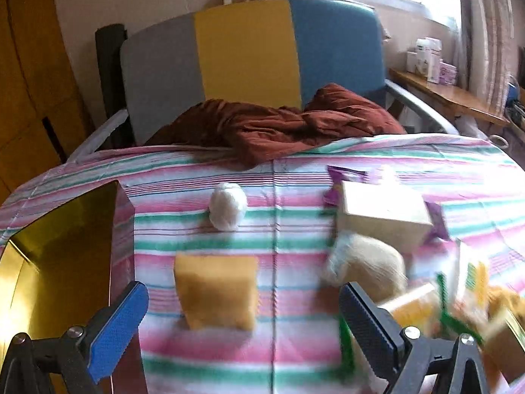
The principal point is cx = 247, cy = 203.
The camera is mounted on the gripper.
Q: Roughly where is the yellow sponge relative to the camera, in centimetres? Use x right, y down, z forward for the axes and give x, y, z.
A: (-1.7, 5.1, 14.6)
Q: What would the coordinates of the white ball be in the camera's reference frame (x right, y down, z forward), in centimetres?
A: (-1.5, -0.9, 24.9)
